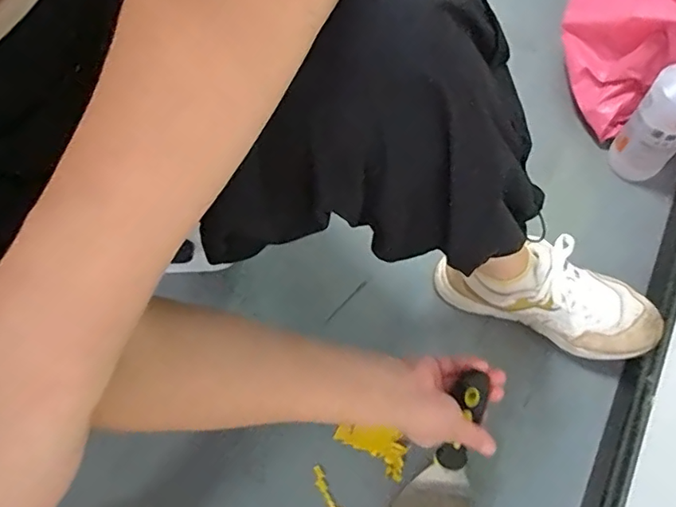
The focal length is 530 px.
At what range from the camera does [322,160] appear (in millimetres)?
256

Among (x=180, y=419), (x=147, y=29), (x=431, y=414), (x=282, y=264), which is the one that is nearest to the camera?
(x=147, y=29)

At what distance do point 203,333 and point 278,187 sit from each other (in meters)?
0.104

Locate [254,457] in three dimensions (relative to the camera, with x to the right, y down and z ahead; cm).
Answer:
(-9.0, 22.3, 58.5)

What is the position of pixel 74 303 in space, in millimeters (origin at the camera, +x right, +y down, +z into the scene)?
(-92, 18, 194)

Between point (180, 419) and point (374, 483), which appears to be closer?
point (180, 419)

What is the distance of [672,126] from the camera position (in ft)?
2.007

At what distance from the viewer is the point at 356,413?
0.379m

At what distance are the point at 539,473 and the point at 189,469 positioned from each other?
0.392 metres

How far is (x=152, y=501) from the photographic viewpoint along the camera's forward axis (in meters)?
0.565

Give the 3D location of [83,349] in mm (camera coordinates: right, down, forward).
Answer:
(-89, 34, 193)

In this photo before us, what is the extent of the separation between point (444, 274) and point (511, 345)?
0.121 m

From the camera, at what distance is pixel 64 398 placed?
0.195m

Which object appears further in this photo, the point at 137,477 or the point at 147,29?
the point at 137,477

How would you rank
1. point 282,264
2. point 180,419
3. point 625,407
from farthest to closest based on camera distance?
point 282,264 → point 625,407 → point 180,419

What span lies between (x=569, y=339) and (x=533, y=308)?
6.8 centimetres

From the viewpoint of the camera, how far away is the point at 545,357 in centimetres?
62.3

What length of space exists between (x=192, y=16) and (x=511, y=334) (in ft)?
1.816

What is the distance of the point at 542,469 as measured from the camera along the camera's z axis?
59.5cm

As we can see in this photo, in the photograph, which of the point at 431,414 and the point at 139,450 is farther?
the point at 139,450

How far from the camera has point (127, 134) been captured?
7.69 inches

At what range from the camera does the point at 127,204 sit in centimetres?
19.9

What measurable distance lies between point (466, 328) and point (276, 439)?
25.9cm
